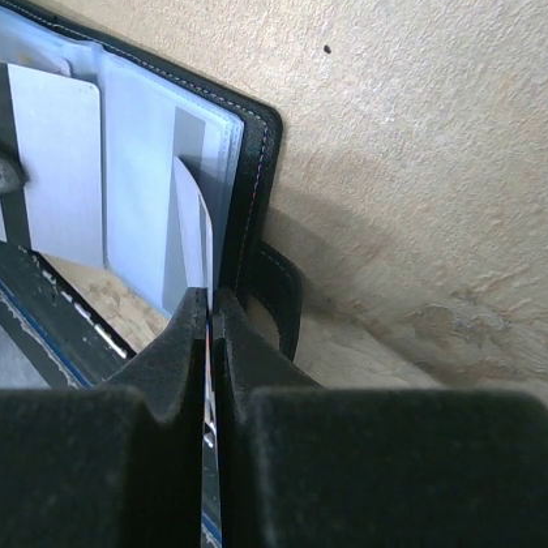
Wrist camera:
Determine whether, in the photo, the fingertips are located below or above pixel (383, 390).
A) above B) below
A
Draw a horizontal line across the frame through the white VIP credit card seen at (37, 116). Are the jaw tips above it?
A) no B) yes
A
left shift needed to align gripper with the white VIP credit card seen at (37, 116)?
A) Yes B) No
A
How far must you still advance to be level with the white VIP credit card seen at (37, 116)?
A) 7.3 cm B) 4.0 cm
A
